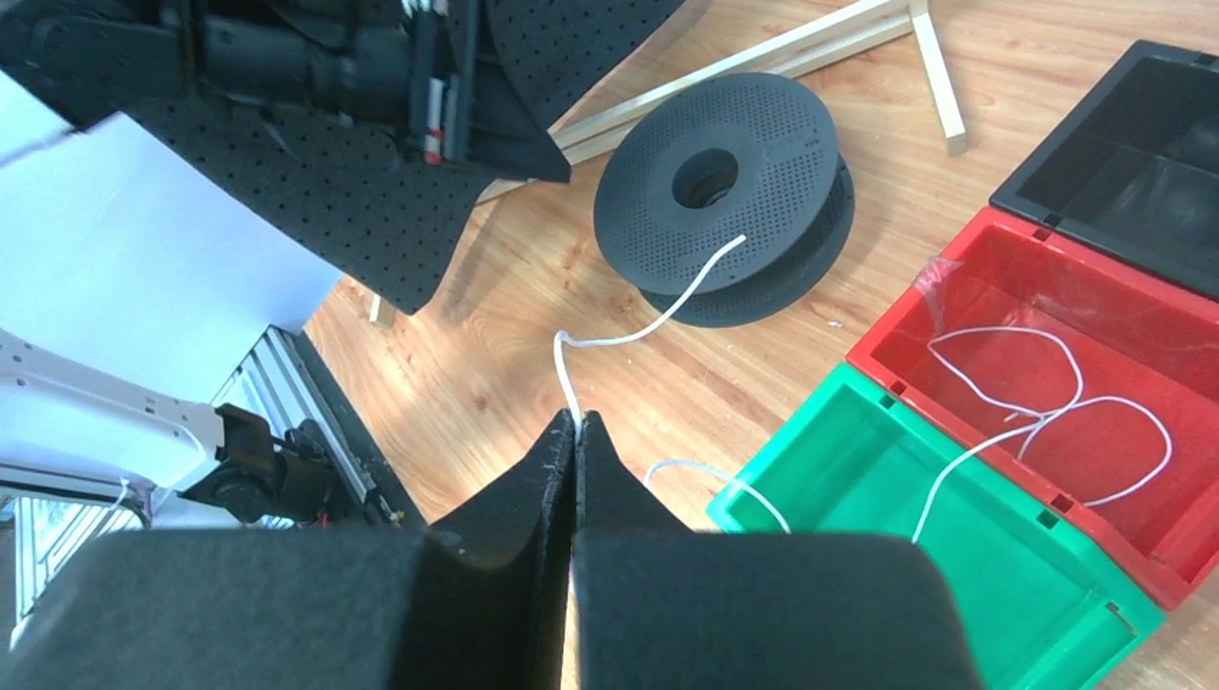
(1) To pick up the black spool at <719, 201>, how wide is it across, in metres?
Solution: 0.192 metres
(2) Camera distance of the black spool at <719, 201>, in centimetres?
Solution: 46.5 centimetres
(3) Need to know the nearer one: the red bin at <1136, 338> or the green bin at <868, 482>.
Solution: the red bin
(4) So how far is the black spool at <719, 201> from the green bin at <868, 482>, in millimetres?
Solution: 224 millimetres
